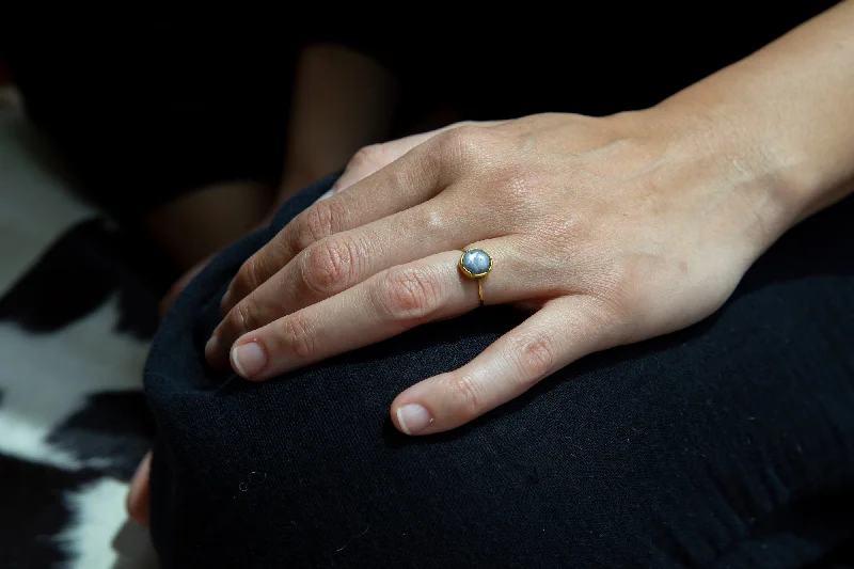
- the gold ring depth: 32.2 cm
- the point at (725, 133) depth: 35.6 cm
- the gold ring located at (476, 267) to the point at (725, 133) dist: 10.2 cm
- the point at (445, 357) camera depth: 32.8 cm
